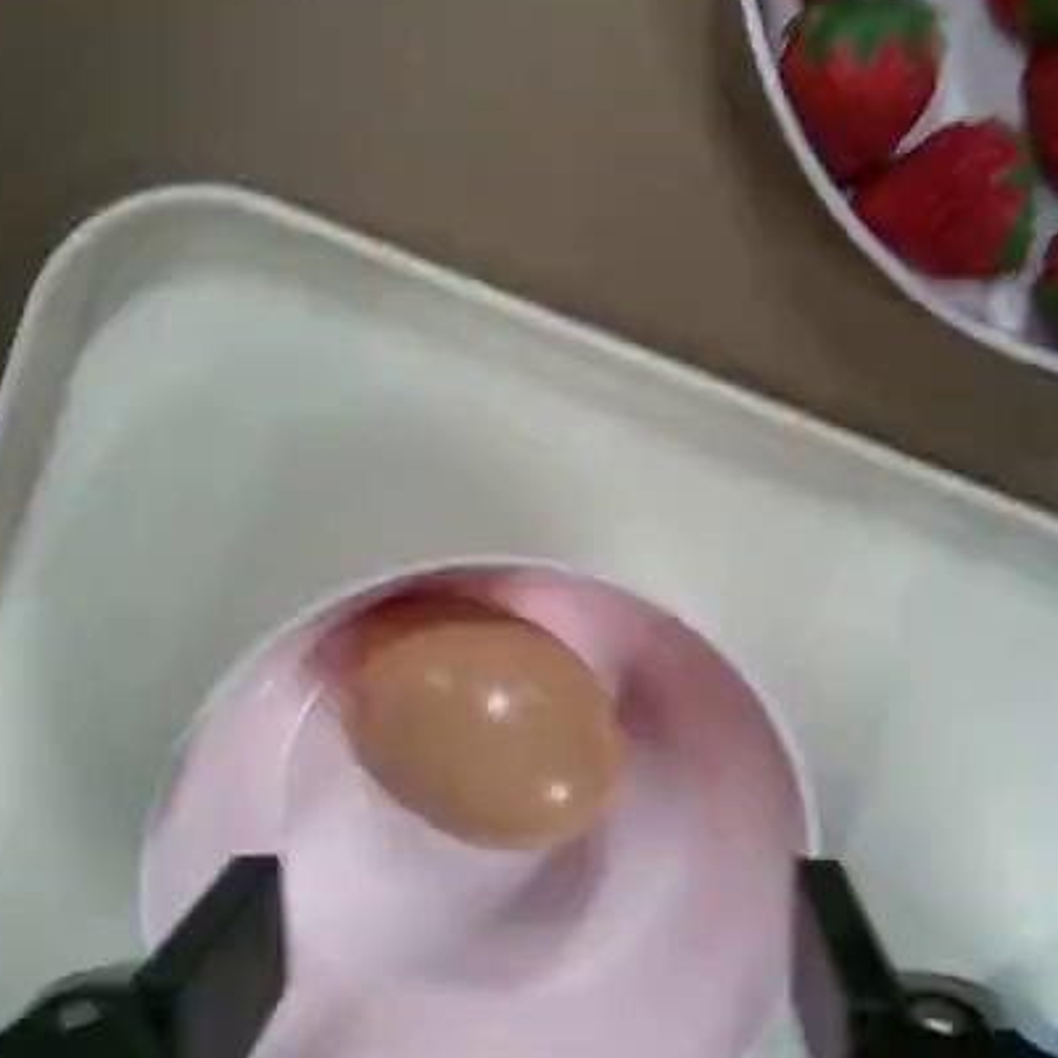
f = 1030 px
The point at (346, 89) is 0.0 cm above the table.
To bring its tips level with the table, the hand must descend 6.8 cm.
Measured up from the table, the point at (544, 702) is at 5.0 cm.
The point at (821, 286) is 0.0 cm above the table.
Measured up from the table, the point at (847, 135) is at 1.8 cm.
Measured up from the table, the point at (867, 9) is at 2.4 cm.
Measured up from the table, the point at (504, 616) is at 4.0 cm.
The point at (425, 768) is 5.1 cm above the table.
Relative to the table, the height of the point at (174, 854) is 4.4 cm.
